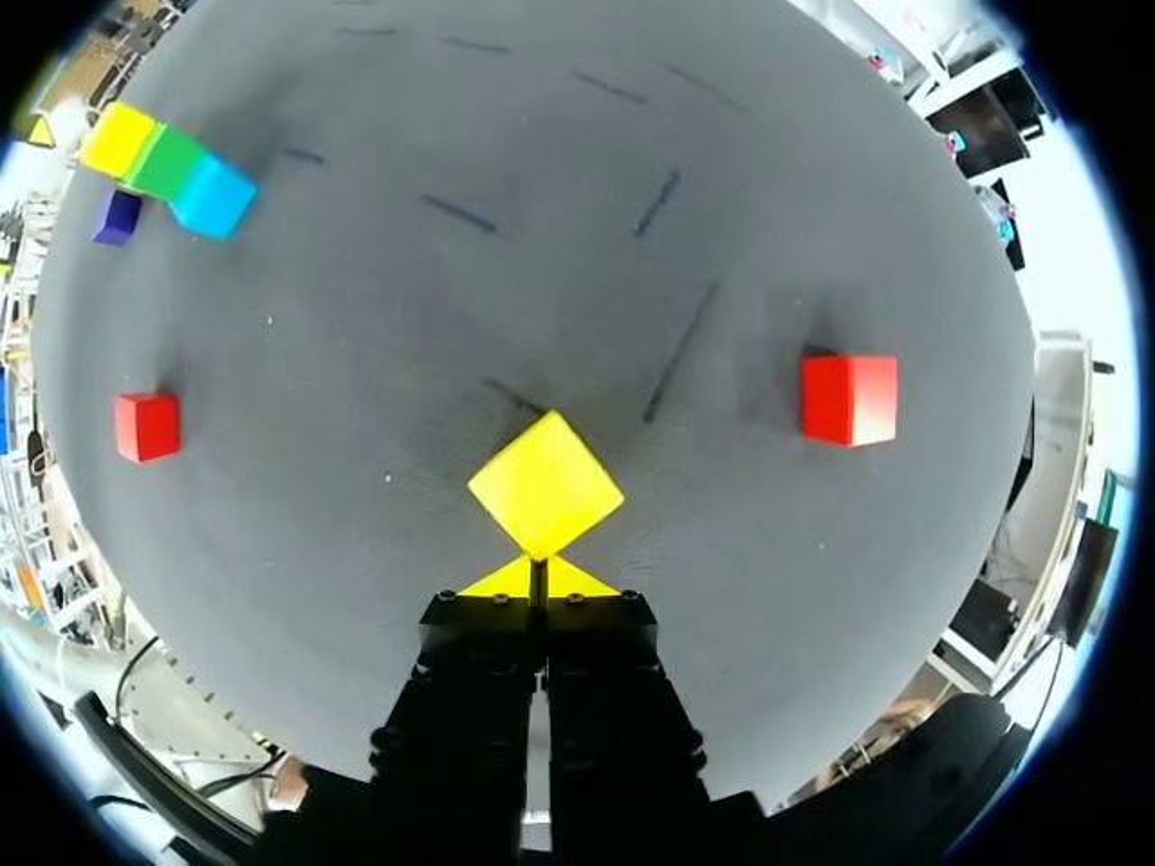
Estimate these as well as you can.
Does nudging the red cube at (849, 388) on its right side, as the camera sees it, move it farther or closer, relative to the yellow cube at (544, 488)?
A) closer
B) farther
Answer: A)
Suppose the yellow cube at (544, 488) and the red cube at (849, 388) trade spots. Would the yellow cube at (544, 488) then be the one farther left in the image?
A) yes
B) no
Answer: B)
